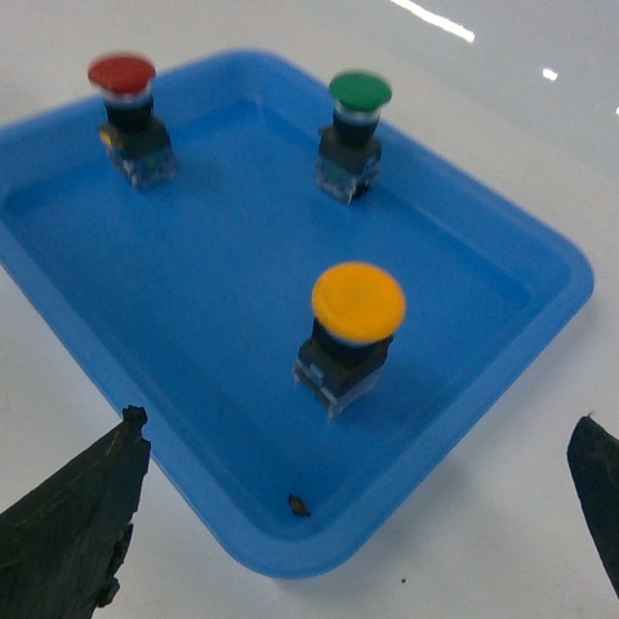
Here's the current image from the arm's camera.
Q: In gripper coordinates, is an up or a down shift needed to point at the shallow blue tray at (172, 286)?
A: It's down in the gripper's frame.
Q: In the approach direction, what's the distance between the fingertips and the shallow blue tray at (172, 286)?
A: 7.3 inches along the approach axis.
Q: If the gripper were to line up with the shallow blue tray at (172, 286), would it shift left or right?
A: The shallow blue tray at (172, 286)? left.
